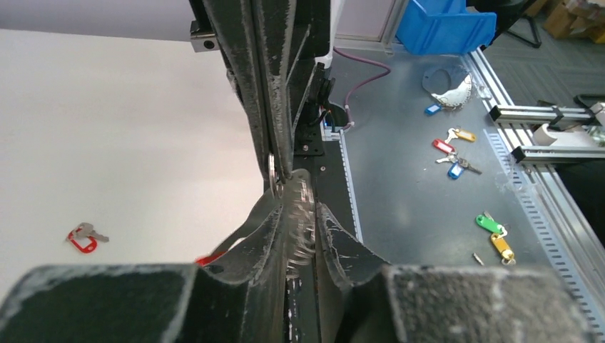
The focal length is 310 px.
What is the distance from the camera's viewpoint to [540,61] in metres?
2.493

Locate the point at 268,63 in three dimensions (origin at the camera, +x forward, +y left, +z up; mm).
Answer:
(122, 14, 43)

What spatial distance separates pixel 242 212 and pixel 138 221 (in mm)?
163

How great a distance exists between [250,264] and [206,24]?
0.145m

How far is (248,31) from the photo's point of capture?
11.9 cm

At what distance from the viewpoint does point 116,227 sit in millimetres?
475

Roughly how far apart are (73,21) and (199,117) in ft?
1.480

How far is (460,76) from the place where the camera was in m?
0.800

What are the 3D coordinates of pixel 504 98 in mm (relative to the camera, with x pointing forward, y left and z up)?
(774, -509, 189)

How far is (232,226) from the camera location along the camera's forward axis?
0.500 metres

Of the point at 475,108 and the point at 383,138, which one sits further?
the point at 475,108

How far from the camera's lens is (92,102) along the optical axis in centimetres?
60.3

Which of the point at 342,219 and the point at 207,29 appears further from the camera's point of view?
the point at 342,219

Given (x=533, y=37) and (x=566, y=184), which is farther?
(x=533, y=37)

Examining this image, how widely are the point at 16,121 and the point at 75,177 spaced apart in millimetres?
182

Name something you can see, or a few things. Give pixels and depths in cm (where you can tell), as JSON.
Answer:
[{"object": "red-tagged key", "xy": [85, 238], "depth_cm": 45.8}, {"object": "blue bin", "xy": [445, 24], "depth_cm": 75.1}, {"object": "blurred chain", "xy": [300, 218]}]

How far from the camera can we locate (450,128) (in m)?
0.687

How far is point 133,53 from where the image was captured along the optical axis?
69.5 cm
